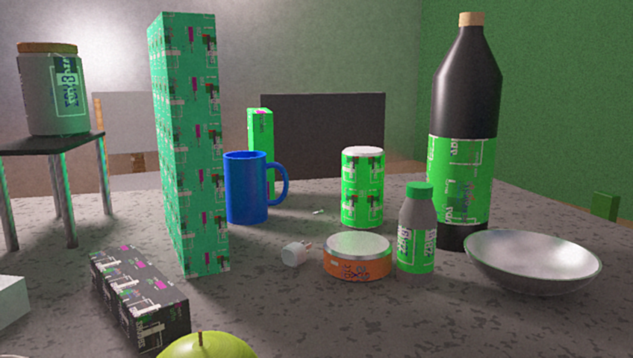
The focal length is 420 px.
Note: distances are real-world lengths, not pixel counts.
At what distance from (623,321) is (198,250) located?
1.488 ft

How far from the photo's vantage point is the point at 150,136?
202.1cm

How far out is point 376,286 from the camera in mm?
485

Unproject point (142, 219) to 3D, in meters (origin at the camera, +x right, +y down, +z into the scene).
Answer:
(-0.292, 0.068, 0.707)

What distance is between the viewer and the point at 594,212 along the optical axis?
6.534ft

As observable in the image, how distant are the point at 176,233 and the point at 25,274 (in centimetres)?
18.6

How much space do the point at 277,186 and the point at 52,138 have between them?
16.77 inches

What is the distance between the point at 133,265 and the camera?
17.89 inches

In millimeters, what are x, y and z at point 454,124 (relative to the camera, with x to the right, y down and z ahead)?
(176, -69, 538)

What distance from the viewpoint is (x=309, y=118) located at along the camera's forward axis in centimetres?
225.0

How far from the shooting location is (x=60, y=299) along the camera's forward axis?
1.504 ft

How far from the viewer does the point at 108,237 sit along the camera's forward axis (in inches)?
24.82

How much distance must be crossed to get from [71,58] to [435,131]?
0.54 meters

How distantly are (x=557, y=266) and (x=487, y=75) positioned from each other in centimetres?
24.6

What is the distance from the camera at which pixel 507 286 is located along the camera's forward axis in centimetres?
45.1

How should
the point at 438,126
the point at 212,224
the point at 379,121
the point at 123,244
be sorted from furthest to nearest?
the point at 379,121
the point at 123,244
the point at 438,126
the point at 212,224

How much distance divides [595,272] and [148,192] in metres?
0.77

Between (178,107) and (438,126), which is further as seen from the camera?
(438,126)

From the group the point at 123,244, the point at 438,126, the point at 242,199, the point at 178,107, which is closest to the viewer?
the point at 178,107

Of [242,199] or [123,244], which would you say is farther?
[242,199]

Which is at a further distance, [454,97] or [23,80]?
[23,80]

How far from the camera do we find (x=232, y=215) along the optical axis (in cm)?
68.0

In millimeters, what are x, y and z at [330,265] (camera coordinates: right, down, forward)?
(16, 102, 501)
